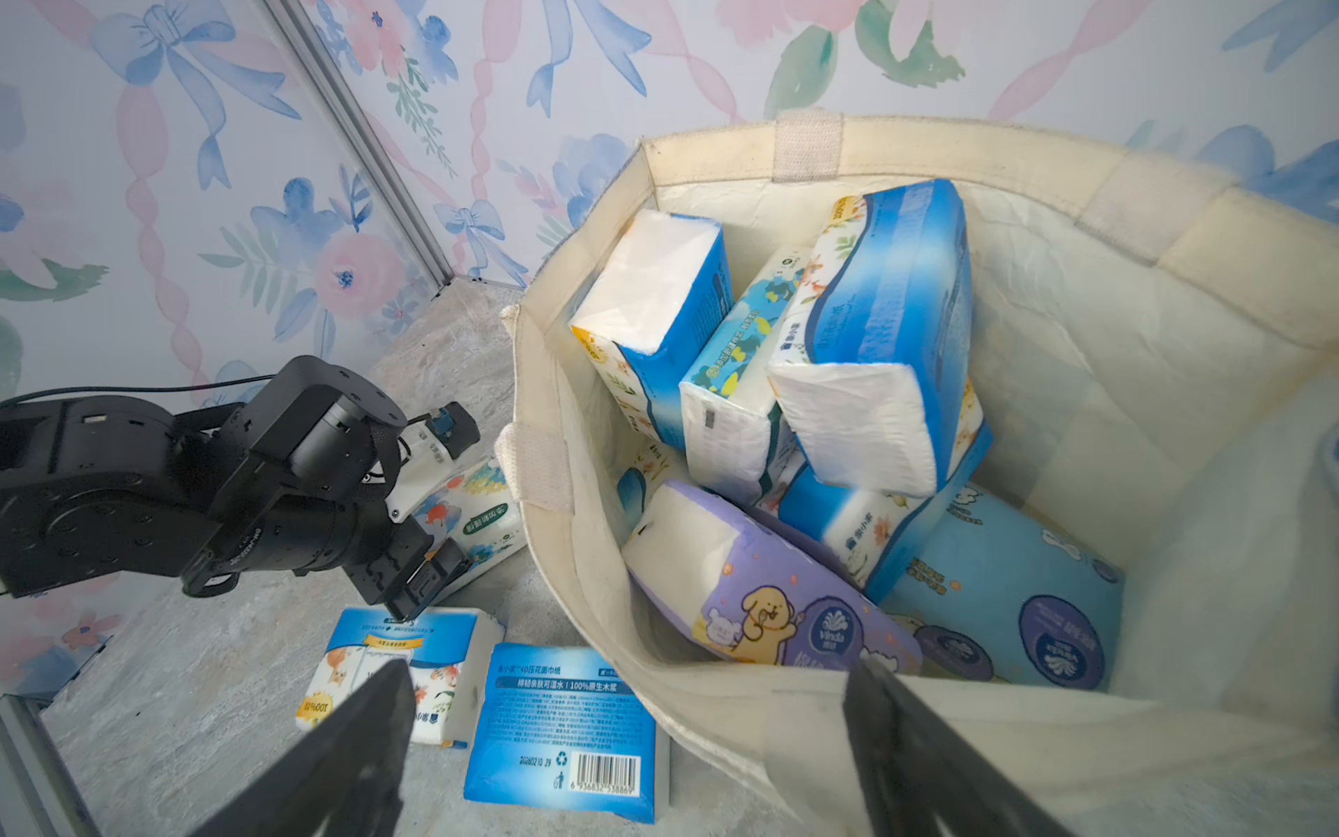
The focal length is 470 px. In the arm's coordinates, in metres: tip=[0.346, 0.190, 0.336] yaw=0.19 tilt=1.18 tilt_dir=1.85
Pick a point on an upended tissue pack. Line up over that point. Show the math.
Upended tissue pack: at (867, 370)
Where the gripper would land: (681, 738)
Error right in the picture ~ 0.087 m
Error up in the picture ~ 0.122 m
Picture right, in the arm's axes = (cos(yaw), sin(yaw)) = (cos(0.19), sin(0.19)) = (0.982, 0.189)
Picture up, in the arm's axes = (-sin(yaw), cos(yaw)) = (-0.189, 0.982)
Move = error right * picture right + error up * picture up = 0.087 * (0.982, 0.189) + 0.122 * (-0.189, 0.982) = (0.062, 0.136) m
Goal = tip + move = (0.346, 0.190) + (0.062, 0.136) = (0.408, 0.326) m
Distance to move = sqrt(0.062**2 + 0.136**2) = 0.149 m
Lined up to begin with (within 0.02 m)? 0.149 >= 0.02, so no
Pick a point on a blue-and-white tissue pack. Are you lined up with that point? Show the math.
Blue-and-white tissue pack: at (736, 431)
Where the gripper would land: (681, 738)
Error right in the picture ~ 0.031 m
Error up in the picture ~ 0.146 m
Picture right, in the arm's axes = (cos(yaw), sin(yaw)) = (cos(0.19), sin(0.19)) = (0.982, 0.189)
Picture up, in the arm's axes = (-sin(yaw), cos(yaw)) = (-0.189, 0.982)
Move = error right * picture right + error up * picture up = 0.031 * (0.982, 0.189) + 0.146 * (-0.189, 0.982) = (0.003, 0.149) m
Goal = tip + move = (0.346, 0.190) + (0.003, 0.149) = (0.349, 0.339) m
Distance to move = sqrt(0.003**2 + 0.149**2) = 0.149 m
Lined up (within 0.02 m)? 0.149 >= 0.02, so no
